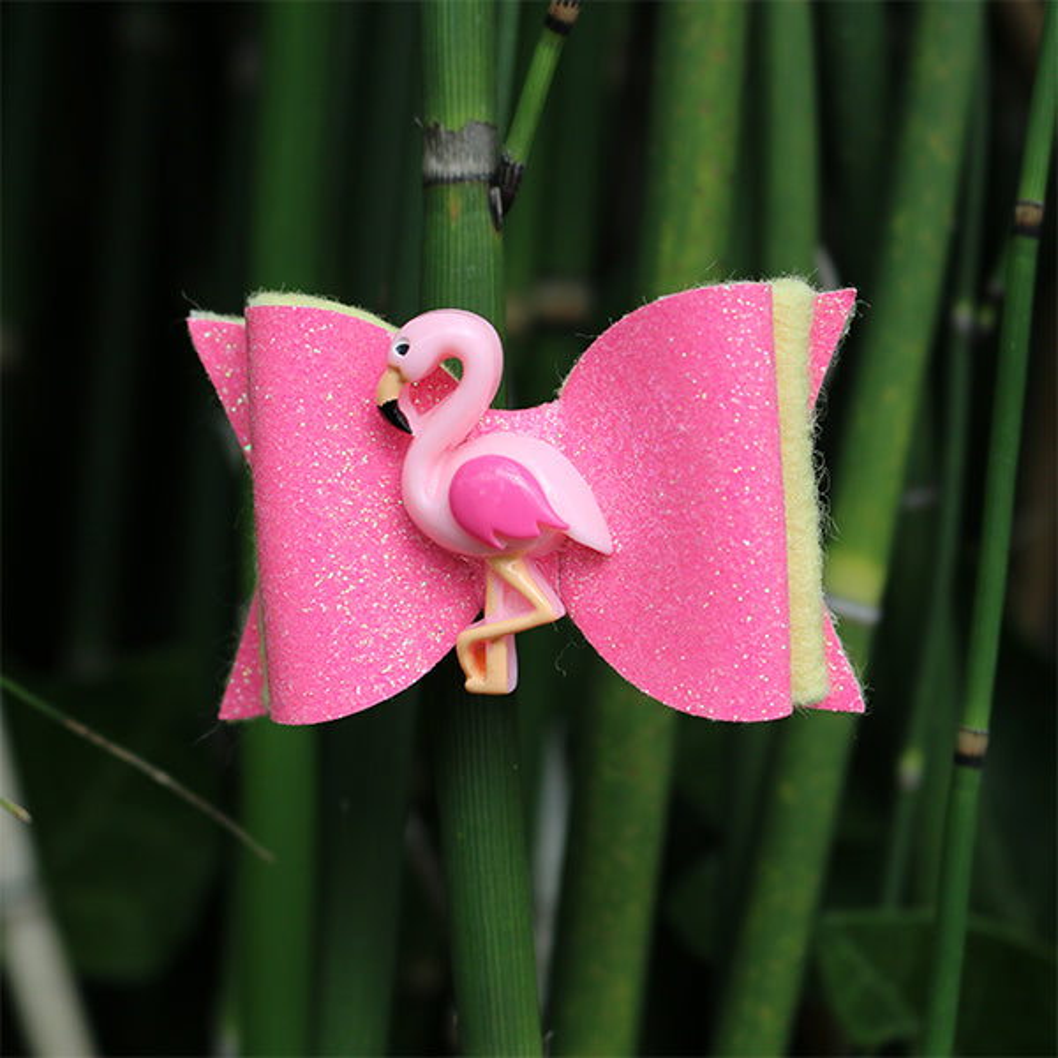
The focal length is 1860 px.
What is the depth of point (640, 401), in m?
0.231
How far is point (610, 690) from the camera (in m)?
0.293
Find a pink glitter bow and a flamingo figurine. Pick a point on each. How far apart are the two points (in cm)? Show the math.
Pink glitter bow: pixel (623, 443), depth ≈ 23.4 cm
Flamingo figurine: pixel (485, 489), depth ≈ 22.5 cm
Offset in the image plane ≈ 1.8 cm
Depth offset = 23.4 − 22.5 = 0.9 cm
Total distance = √(offset in the image plane² + depth offset²) = √(1.8² + 0.9²) = 2.0 cm
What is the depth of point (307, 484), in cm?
23.6
